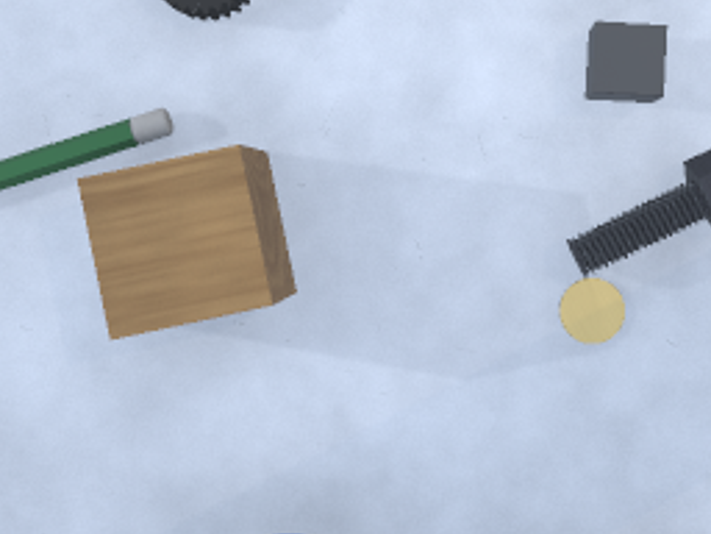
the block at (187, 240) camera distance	15.0 in
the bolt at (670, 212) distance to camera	15.7 in
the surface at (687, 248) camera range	16.4 in
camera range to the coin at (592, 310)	16.5 in
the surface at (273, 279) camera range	15.4 in
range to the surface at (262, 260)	14.9 in
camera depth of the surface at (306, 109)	16.9 in
